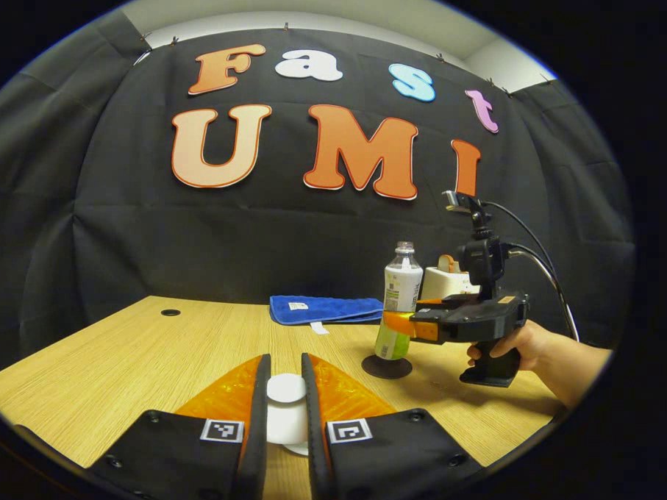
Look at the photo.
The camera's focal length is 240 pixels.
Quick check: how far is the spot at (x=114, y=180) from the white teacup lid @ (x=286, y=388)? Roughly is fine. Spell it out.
seven hundred fifty-eight millimetres
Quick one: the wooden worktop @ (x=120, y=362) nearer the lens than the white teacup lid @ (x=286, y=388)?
no
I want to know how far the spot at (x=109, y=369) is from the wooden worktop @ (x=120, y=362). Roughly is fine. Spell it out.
thirty millimetres
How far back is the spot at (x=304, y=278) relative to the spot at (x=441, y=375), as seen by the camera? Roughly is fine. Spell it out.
three hundred twenty-seven millimetres
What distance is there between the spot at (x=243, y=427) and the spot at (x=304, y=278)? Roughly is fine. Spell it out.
six hundred millimetres
